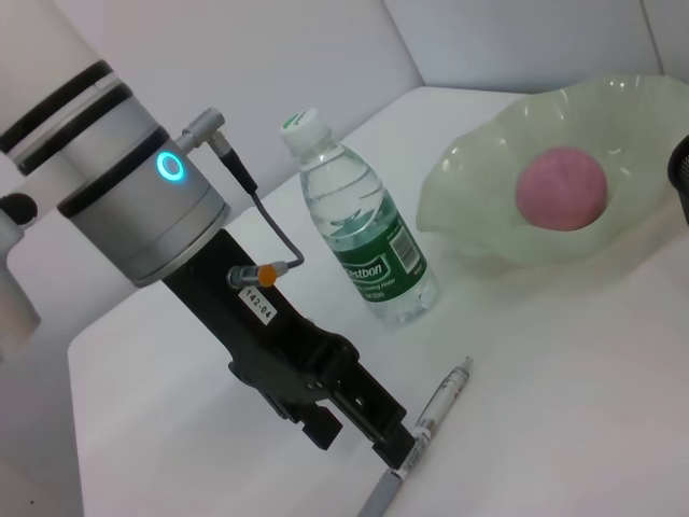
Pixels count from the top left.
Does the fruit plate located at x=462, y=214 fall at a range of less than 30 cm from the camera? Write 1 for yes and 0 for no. 0
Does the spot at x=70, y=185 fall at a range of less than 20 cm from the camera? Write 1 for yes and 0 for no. 0
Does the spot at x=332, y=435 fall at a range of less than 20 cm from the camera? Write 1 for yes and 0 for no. 0
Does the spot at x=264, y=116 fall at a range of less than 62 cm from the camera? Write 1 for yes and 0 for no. 0
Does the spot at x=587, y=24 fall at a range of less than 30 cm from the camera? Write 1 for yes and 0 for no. 0
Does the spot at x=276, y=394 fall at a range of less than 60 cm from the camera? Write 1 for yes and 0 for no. 1
